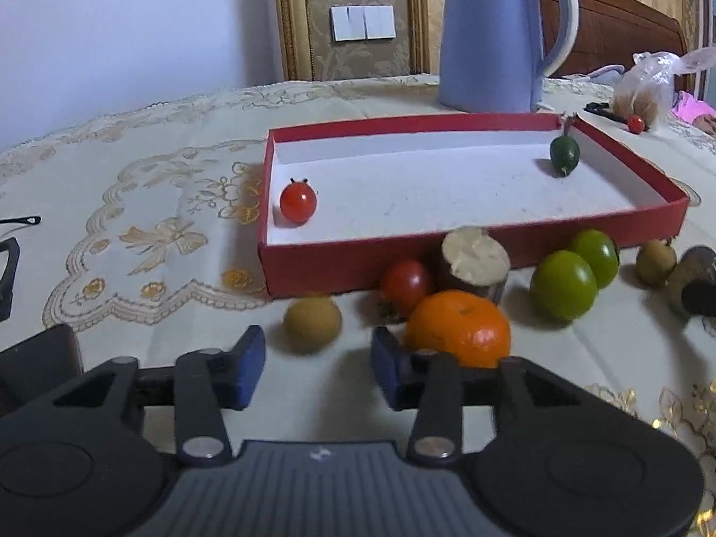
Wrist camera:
<question>Considering only the green fruit at (564, 288) and the blue kettle at (494, 62), is the blue kettle at (494, 62) in the foreground or the background?</question>
<answer>The background</answer>
<question>If this photo were rotated 180 degrees, which side of the green fruit at (564, 288) would the cherry tomato at (297, 200) be on: right or left?</question>
<answer>Right</answer>
<question>Under the convention that brightness falls off with distance from the lens in a depth image, which object shows up more brightly, the blue kettle at (494, 62) or the green fruit at (564, 288)?</question>
<answer>The green fruit</answer>
<question>Suppose the image is cut down the middle and the two halves trade places. Would the blue kettle at (494, 62) then sit in the left-hand half?</question>
<answer>Yes</answer>
<question>If rows were numbered upward starting from the bottom edge, which of the green fruit at (564, 288) or the blue kettle at (494, 62) would be in a lower-numbered row?</question>
<answer>The green fruit</answer>
<question>A curtain drawn across the picture starting from the left side would cover which first, the cherry tomato at (297, 200) or the blue kettle at (494, 62)?</question>
<answer>The cherry tomato</answer>
